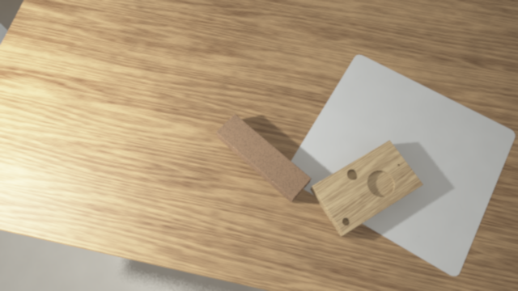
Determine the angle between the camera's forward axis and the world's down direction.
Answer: 20°
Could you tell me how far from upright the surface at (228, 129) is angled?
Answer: 90°
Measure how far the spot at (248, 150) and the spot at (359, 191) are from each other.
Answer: 20.3 centimeters
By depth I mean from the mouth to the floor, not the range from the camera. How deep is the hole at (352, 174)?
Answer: 1.2 centimeters
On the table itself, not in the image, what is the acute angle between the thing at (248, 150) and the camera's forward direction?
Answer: 48°
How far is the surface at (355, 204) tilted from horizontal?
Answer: 0°
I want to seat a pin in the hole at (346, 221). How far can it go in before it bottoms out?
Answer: 1.2 centimeters
